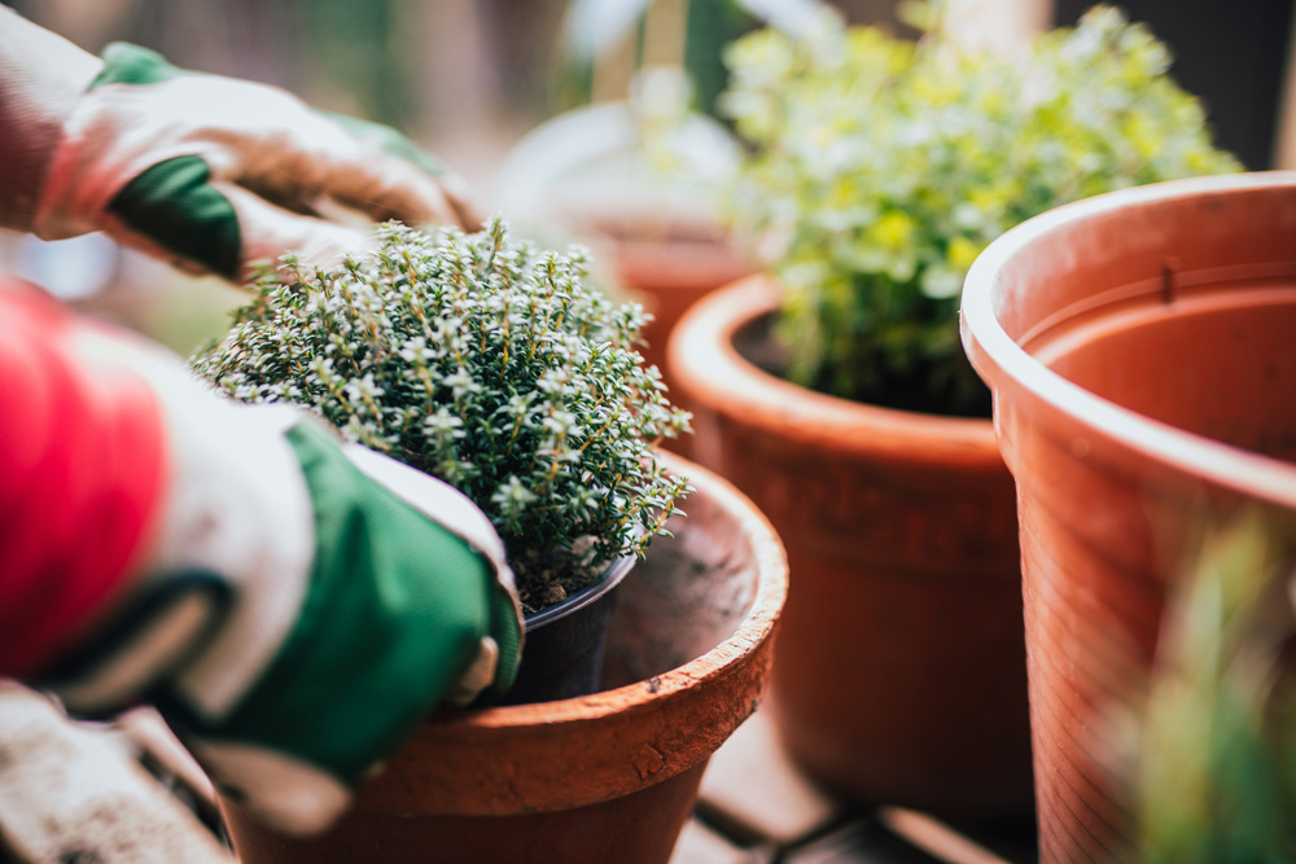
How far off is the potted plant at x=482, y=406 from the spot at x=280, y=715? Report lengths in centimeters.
13.3

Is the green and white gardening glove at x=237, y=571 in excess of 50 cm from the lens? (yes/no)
no

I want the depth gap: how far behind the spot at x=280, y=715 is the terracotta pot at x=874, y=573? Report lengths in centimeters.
26.1

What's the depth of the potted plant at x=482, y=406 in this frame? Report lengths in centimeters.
45.5

